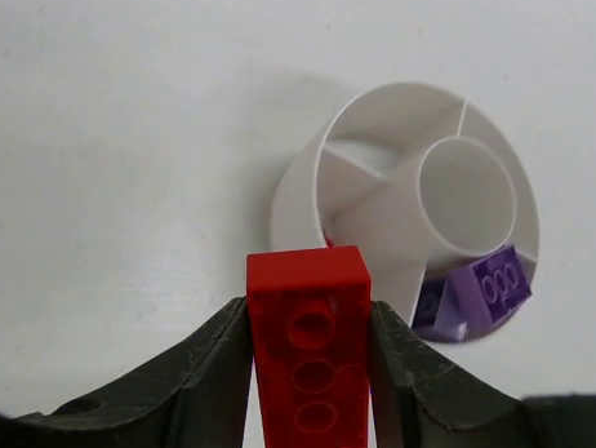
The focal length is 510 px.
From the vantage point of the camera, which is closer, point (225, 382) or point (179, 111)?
point (225, 382)

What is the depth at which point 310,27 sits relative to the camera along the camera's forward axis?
0.387 meters

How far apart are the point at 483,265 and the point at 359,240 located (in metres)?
0.074

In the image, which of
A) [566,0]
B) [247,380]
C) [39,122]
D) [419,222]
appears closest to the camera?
[247,380]

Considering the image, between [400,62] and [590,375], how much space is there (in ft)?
1.008

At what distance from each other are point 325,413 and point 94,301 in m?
0.185

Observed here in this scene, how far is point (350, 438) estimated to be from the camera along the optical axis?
0.489 feet

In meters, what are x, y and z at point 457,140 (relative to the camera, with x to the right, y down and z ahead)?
(0.082, -0.043, 0.256)

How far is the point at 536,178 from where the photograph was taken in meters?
0.437

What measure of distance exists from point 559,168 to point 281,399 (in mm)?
409

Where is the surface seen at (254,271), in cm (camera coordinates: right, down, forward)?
(-1.1, 1.3, 13.7)

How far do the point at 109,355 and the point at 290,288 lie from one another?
0.192m

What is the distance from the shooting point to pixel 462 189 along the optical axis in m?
0.288

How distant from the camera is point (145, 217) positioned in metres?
0.307

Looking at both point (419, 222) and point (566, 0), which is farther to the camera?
point (566, 0)

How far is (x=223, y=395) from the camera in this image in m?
0.102

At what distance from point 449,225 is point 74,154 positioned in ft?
0.720

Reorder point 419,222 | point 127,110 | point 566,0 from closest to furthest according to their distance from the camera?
point 419,222 → point 127,110 → point 566,0

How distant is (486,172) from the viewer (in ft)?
0.897

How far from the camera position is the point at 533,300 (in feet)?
1.322

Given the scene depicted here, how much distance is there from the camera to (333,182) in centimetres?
28.3

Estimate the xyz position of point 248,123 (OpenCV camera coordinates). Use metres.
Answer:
(-0.033, -0.067, 0.348)
